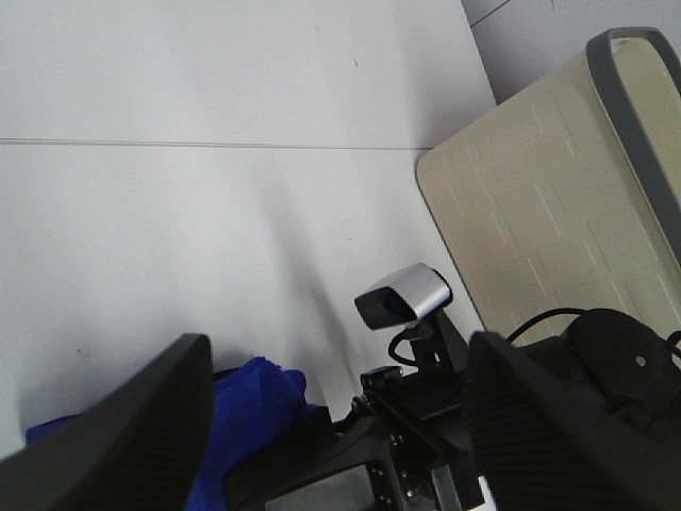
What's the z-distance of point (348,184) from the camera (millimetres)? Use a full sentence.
Seen from the camera, point (348,184) lies at a depth of 487 millimetres.

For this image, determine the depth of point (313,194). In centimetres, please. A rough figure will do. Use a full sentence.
From the viewpoint of this photo, point (313,194) is 45 centimetres away.

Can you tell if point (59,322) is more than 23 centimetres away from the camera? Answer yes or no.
yes

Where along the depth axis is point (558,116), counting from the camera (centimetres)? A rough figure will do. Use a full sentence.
The estimated depth of point (558,116) from the camera is 44 centimetres.

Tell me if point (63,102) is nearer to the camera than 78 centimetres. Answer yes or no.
yes

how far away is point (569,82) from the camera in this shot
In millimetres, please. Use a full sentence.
Point (569,82) lies at roughly 433 millimetres from the camera.

